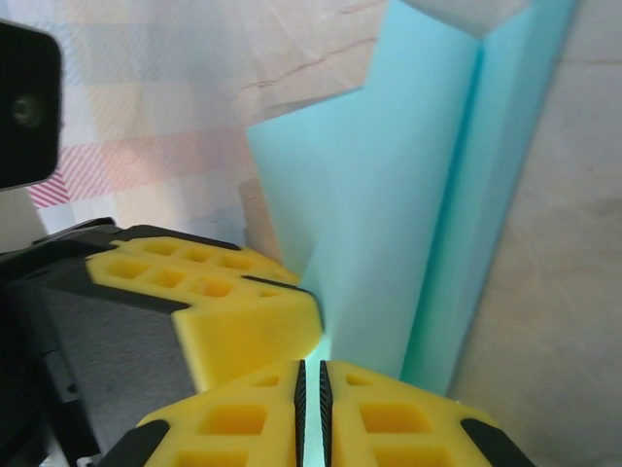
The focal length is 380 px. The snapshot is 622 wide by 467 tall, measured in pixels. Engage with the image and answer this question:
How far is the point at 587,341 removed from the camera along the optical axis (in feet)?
0.191

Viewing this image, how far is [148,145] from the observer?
7.76 inches

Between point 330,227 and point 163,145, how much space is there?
4.59 inches

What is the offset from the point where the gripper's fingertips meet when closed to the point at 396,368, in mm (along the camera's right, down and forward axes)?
(21, -2, 2)

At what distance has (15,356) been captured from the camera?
0.321ft

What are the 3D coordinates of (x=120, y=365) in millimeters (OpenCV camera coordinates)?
(-45, 31, 91)

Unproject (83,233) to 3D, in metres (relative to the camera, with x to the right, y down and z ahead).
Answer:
(-0.070, 0.000, 0.119)

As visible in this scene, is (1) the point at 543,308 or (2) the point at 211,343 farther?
(2) the point at 211,343

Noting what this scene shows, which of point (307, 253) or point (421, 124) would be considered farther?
point (307, 253)

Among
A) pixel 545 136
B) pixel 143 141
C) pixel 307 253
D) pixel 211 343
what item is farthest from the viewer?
pixel 143 141

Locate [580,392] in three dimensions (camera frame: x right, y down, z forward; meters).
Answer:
(0.045, 0.026, 0.061)

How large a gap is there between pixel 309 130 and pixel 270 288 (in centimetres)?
4.4

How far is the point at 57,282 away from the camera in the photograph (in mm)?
90

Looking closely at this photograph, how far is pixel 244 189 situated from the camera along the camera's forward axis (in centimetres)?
13.0

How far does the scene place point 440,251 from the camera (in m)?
0.075

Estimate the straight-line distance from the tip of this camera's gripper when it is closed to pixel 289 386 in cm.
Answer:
1.9

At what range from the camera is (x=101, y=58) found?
218 mm

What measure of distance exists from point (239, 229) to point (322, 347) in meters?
0.055

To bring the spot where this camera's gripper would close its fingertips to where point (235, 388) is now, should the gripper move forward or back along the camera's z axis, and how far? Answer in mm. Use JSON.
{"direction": "back", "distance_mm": 18}

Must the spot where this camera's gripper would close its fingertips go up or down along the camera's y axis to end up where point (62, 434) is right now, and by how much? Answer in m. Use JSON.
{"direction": "down", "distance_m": 0.021}

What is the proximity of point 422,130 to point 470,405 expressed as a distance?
0.189 ft

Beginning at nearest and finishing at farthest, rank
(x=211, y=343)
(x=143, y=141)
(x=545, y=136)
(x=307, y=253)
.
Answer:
1. (x=545, y=136)
2. (x=211, y=343)
3. (x=307, y=253)
4. (x=143, y=141)

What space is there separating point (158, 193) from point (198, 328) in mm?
141

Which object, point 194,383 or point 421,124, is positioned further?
point 194,383

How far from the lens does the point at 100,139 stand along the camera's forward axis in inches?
11.15

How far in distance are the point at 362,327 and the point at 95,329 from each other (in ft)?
0.212

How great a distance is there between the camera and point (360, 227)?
0.088 m
